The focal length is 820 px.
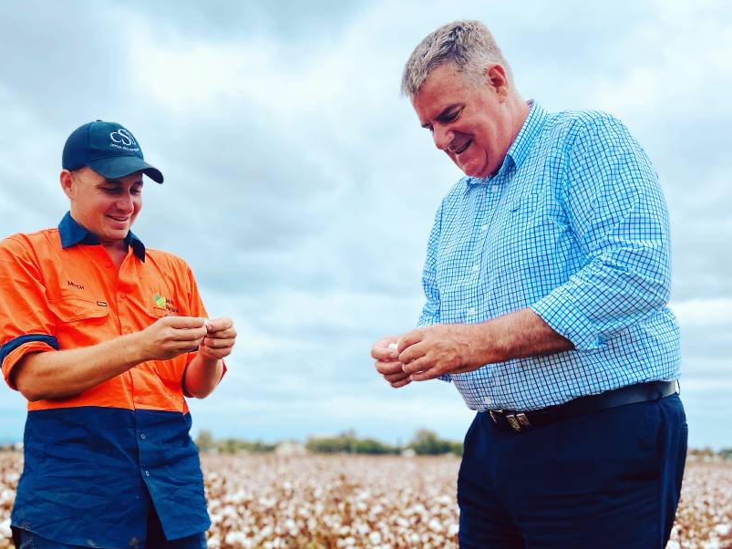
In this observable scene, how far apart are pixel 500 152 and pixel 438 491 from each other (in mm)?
8150

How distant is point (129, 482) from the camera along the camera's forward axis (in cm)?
276

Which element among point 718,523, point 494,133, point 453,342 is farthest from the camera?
point 718,523

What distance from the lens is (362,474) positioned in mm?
13756

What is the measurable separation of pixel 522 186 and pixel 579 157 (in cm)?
24

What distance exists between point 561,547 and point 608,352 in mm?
641

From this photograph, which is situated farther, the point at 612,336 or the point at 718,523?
the point at 718,523

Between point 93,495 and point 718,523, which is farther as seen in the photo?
point 718,523

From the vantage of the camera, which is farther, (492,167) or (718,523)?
(718,523)

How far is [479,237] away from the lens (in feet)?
10.0

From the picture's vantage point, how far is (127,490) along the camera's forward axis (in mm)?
2752

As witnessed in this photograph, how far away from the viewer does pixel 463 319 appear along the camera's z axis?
3024 millimetres

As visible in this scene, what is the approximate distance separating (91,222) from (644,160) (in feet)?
6.38

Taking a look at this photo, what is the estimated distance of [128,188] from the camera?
9.82ft

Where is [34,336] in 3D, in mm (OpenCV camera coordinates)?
(-1113, 207, 2683)

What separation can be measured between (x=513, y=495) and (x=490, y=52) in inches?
60.5

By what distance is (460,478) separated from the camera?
10.2ft

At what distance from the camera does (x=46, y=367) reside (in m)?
2.63

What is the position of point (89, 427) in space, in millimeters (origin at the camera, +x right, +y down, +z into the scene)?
(-941, 521, 2735)

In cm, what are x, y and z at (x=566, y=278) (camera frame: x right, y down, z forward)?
(66, 1, 273)

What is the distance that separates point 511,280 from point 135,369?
4.47 ft

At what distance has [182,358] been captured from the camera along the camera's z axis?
3.13 m

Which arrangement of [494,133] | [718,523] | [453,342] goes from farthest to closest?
[718,523] > [494,133] > [453,342]
